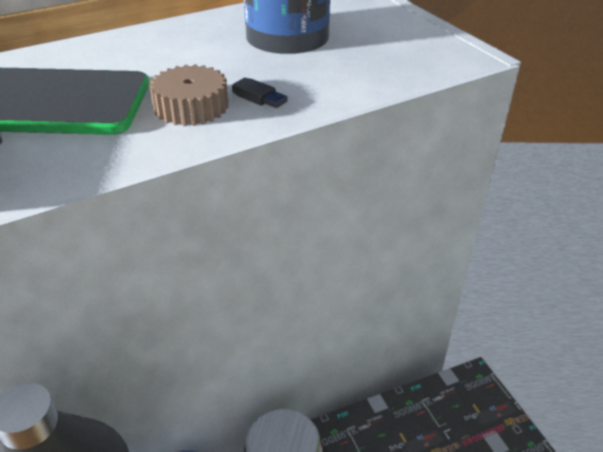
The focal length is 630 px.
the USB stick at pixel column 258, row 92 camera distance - 41.8 cm
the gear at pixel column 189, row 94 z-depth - 39.4 cm
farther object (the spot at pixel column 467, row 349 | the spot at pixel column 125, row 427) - The spot at pixel column 467, row 349
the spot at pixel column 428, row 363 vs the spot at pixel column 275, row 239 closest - The spot at pixel column 275, row 239
